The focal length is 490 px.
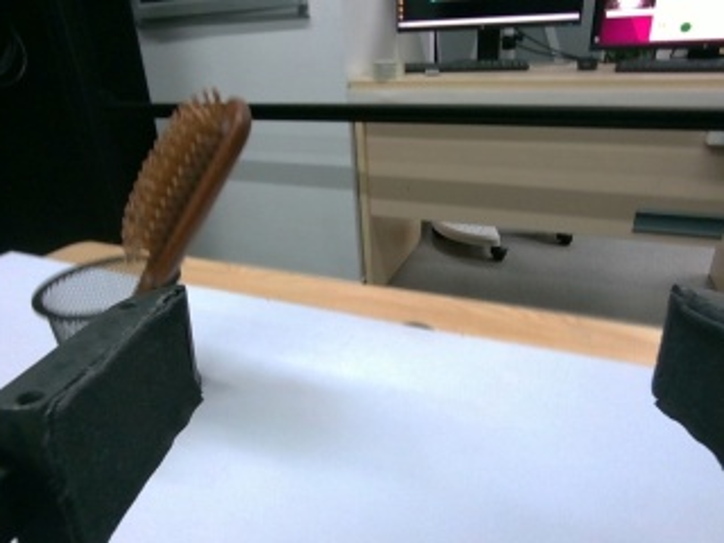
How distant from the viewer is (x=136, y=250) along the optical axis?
31.6cm

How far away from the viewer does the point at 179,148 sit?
0.291 metres

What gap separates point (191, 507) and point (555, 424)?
0.232 meters

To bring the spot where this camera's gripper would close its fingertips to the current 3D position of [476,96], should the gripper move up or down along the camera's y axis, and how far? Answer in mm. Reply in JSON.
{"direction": "up", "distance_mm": 465}

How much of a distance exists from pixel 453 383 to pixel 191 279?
1.212 feet

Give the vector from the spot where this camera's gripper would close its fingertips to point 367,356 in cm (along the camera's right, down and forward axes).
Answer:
(-0.8, 6.4, 29.6)

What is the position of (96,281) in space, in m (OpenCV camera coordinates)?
(-0.190, 0.007, 0.359)

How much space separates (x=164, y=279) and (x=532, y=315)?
1.112 ft

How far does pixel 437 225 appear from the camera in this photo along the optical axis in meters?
2.089

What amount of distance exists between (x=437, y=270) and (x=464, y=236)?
0.630 feet

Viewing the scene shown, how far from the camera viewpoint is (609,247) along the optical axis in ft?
6.682

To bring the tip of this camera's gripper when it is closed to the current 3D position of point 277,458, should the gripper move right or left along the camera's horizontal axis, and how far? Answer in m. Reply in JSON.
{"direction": "left", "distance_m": 0.067}

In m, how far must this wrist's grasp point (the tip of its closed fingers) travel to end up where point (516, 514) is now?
0.210

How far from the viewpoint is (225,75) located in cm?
153.8

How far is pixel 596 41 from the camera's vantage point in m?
1.430

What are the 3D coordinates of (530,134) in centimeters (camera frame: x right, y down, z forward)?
(45.6, -37.0, 130.9)

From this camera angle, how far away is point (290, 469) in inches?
12.01

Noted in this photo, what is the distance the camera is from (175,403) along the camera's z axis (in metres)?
0.088

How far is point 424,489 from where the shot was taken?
0.284 m

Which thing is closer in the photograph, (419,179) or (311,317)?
(311,317)

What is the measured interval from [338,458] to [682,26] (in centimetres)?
155.7

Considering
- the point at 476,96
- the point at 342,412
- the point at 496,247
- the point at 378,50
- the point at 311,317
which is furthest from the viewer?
the point at 496,247

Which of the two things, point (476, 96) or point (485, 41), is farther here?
point (485, 41)

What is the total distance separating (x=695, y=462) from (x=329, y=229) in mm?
1428

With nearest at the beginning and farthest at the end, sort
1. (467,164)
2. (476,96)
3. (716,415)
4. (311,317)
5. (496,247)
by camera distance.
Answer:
(716,415)
(311,317)
(476,96)
(467,164)
(496,247)

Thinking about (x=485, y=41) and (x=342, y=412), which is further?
(x=485, y=41)

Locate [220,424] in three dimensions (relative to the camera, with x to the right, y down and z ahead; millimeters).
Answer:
(-98, 106, 345)
